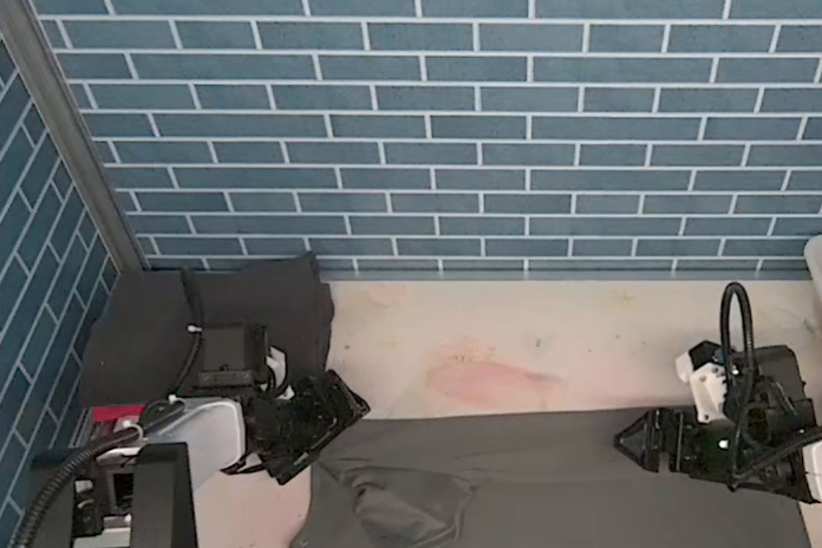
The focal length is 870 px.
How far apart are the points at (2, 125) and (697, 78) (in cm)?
78.5
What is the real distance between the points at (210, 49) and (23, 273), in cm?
33.4
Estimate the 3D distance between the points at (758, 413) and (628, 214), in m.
0.45
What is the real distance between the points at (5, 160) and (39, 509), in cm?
63.6
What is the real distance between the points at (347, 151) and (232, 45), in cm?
18.2
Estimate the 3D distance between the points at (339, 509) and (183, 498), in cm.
44.4
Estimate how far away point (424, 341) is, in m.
1.16
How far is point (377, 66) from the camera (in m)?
1.01
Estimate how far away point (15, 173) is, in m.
0.99
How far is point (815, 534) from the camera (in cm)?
98.9
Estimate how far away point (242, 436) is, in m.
0.76
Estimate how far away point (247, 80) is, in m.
1.03
